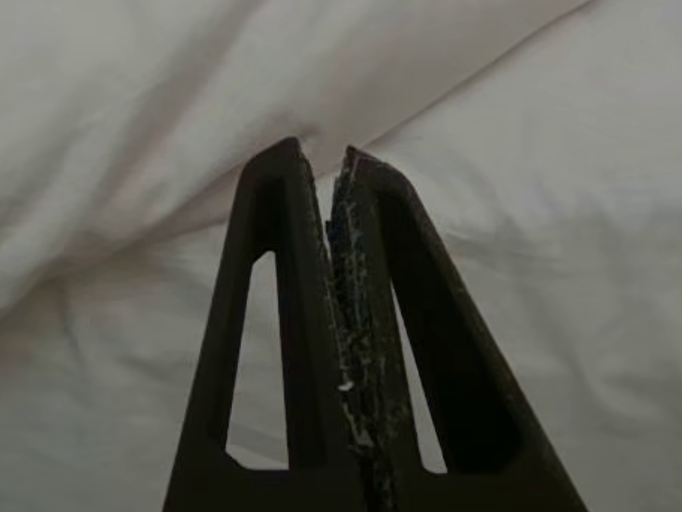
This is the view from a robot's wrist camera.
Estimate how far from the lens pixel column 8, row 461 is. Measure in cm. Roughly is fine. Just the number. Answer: 37
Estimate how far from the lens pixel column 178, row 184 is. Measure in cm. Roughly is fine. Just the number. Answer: 30
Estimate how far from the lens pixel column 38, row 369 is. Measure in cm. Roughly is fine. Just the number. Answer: 35
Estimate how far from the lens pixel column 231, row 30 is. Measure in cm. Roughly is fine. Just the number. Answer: 30
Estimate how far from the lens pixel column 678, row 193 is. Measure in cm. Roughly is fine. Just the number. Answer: 34
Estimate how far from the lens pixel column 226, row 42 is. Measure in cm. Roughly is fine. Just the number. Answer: 30
